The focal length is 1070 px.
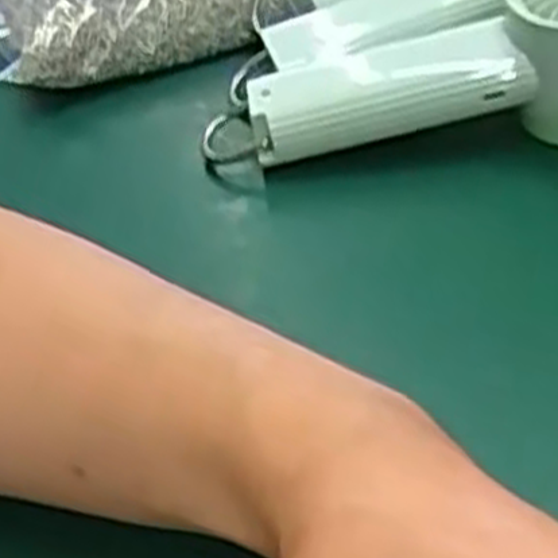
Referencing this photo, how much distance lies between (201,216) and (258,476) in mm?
253

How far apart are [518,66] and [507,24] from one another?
1.7cm

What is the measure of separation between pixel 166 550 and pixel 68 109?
0.274 meters

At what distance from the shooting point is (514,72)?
1.470ft

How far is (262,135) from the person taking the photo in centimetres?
46.0

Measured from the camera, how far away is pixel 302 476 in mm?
245

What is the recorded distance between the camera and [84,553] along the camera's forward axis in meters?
0.337

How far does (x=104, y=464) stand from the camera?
0.287 metres

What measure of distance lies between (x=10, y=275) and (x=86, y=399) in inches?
1.87

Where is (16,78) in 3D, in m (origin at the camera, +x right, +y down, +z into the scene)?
(-0.115, -0.087, 0.506)

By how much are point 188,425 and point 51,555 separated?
99 millimetres

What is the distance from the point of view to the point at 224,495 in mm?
268

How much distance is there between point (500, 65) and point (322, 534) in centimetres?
27.5

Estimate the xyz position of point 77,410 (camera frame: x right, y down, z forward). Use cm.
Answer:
(-5.3, 3.5, 28.9)

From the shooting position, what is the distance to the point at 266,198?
0.476 meters

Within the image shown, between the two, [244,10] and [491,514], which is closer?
[491,514]

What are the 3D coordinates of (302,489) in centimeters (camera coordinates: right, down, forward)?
(0.5, 4.9, 24.4)

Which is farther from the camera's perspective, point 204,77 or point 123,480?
point 204,77

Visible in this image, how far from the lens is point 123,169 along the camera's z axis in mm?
520

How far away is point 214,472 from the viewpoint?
0.872 feet

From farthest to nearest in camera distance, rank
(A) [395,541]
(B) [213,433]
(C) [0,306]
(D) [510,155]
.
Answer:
(D) [510,155], (C) [0,306], (B) [213,433], (A) [395,541]

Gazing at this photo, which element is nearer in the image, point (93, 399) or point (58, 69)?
point (93, 399)

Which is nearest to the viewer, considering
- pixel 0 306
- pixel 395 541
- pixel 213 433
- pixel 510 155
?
pixel 395 541
